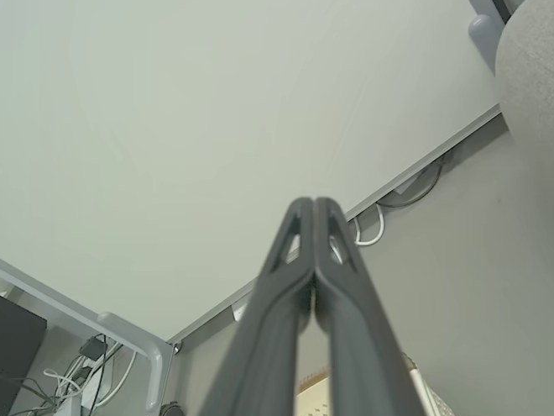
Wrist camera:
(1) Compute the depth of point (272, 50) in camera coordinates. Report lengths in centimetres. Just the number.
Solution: 62.8
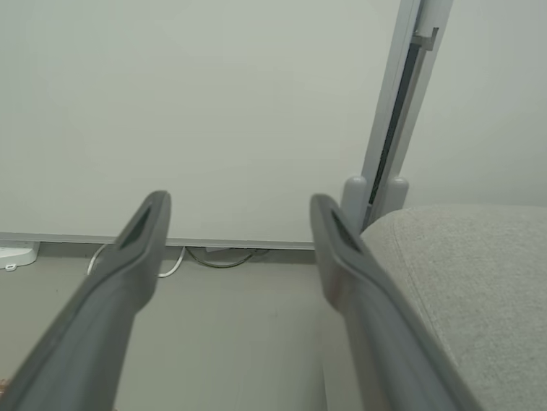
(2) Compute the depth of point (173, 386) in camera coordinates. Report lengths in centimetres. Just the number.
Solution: 55.1
